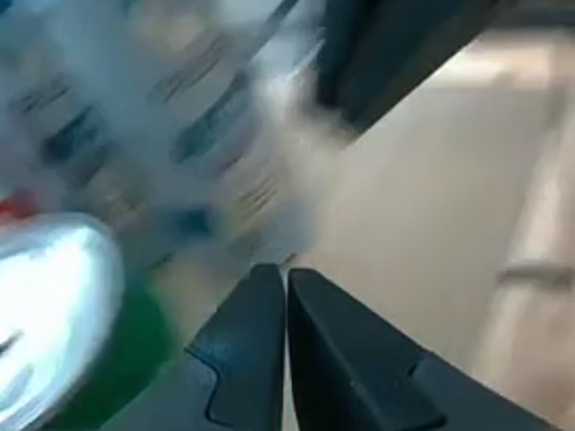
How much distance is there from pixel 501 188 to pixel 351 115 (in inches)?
6.33

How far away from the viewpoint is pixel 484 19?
125 millimetres

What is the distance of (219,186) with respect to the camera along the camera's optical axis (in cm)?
23.1

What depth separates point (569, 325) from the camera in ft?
1.259

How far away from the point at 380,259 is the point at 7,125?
146 millimetres

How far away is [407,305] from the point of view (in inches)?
9.74

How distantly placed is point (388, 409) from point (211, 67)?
6.31 inches

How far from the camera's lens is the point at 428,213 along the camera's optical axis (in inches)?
10.73

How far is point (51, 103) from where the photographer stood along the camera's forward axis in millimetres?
228

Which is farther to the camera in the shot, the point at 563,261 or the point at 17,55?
the point at 563,261

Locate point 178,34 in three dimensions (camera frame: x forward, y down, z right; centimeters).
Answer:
(19.6, -5.4, -3.3)

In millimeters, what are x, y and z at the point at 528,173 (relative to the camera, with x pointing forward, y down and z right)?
(272, -17, 93)

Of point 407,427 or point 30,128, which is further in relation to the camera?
point 30,128

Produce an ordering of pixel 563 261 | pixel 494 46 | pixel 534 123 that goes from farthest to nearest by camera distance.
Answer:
1. pixel 494 46
2. pixel 563 261
3. pixel 534 123

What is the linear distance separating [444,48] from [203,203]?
0.419 feet

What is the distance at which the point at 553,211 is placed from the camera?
0.433 m

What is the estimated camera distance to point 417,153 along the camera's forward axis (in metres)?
0.296

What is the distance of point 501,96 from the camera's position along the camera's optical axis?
1.002 ft

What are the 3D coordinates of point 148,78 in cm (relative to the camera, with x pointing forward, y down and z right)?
(19.9, -4.2, -4.2)

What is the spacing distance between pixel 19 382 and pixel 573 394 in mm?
314

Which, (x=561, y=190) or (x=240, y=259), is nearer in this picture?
(x=240, y=259)

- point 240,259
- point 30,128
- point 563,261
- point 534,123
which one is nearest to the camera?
point 30,128

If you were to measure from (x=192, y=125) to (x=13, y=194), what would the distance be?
0.060 m
